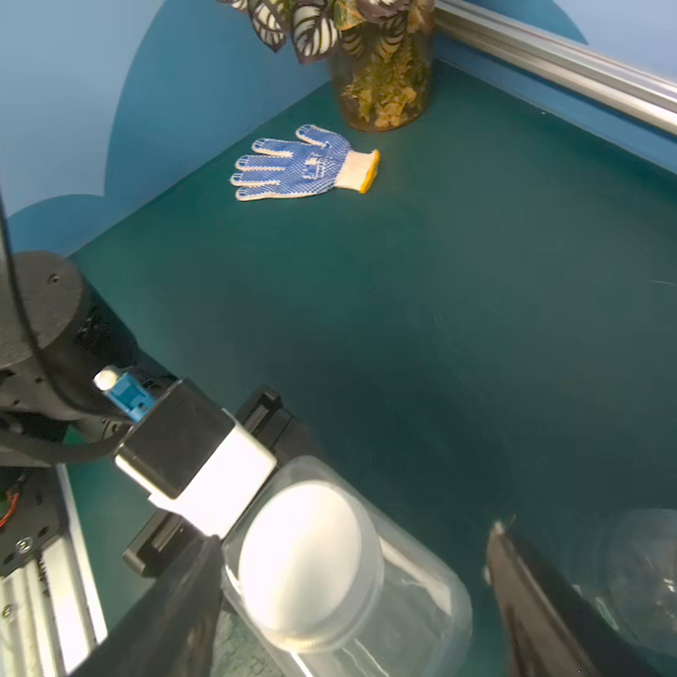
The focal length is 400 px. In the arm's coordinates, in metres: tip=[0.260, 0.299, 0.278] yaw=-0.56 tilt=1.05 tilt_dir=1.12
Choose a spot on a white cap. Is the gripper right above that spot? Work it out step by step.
White cap: pixel (310, 565)
Spot straight below the gripper: (357, 565)
Gap right in the picture ≈ -0.012 m
Gap up in the picture ≈ 0.000 m
Picture right, in the arm's axes = (cos(yaw), sin(yaw)) = (cos(-0.56), sin(-0.56)) = (0.847, -0.531)
Picture up, in the arm's axes = (-sin(yaw), cos(yaw)) = (0.531, 0.847)
Move = gap right * picture right + gap up * picture up = -0.012 * (0.847, -0.531) + 0.000 * (0.531, 0.847) = (-0.010, 0.006) m
New position = tip + move = (0.260, 0.299) + (-0.010, 0.006) = (0.250, 0.305) m
Length of the move = sqrt((-0.010)^2 + 0.006^2) = 0.012 m
Lined up (within 0.02 m)? 0.012 < 0.02, so yes
